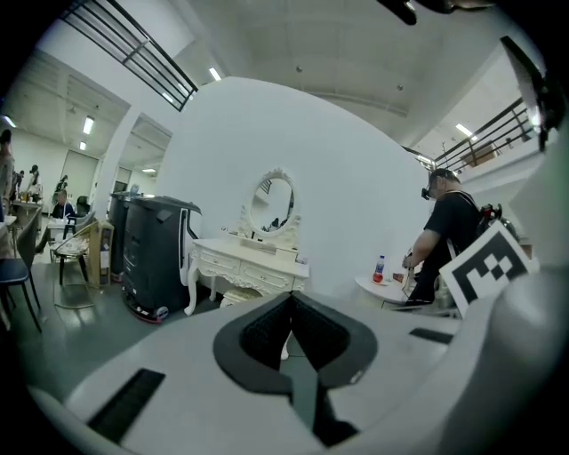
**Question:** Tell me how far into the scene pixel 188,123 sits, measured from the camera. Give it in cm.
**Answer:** around 166.1 cm

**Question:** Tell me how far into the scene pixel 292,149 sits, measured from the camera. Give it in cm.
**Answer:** around 130.6 cm

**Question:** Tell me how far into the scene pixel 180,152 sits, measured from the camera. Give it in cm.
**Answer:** around 160.9 cm

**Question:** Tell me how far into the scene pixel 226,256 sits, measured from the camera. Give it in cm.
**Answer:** around 93.8 cm

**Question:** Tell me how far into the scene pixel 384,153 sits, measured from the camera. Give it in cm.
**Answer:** around 116.5 cm

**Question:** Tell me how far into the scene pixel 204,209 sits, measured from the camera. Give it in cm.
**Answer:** around 142.9 cm

